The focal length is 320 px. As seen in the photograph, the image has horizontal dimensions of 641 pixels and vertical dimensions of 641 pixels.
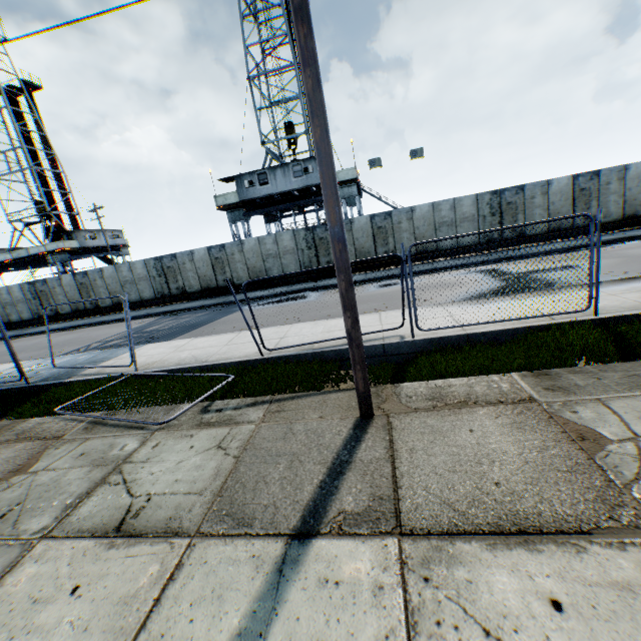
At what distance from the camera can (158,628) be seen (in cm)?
249

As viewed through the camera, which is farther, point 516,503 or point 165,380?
point 165,380

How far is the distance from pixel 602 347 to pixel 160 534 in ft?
22.9

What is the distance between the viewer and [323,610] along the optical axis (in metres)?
2.40

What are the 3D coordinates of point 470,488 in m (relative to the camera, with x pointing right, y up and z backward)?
(1.50, -1.68, -3.21)

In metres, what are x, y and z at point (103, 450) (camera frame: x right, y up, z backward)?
(-3.53, -2.11, -5.21)

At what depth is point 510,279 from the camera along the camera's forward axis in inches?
481

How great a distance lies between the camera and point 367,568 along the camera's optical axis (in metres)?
2.64

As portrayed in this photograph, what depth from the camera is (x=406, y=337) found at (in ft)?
25.3

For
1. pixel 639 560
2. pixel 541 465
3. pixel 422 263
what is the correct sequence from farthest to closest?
pixel 422 263 → pixel 541 465 → pixel 639 560

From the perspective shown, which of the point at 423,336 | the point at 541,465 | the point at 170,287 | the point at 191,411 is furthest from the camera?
the point at 170,287

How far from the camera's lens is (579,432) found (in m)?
3.68

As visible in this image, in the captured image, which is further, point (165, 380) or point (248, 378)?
point (165, 380)

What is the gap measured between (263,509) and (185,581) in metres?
0.89

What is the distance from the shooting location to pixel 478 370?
560cm

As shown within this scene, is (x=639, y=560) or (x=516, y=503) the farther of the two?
(x=516, y=503)

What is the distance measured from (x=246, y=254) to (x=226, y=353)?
1358 cm

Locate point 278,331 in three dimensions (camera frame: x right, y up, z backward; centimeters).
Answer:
(-135, -34, -1042)

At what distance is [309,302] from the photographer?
15078 mm

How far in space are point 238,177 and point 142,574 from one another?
24.7 m

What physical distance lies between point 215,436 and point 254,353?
3.77 meters

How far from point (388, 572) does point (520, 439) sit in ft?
7.31

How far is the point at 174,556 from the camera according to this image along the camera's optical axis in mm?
3078
